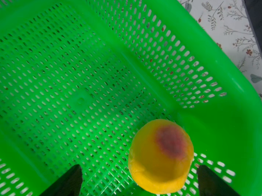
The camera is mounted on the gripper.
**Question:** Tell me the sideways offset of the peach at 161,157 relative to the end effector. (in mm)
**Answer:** right 18

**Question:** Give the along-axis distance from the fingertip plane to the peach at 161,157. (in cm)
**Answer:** 1.9

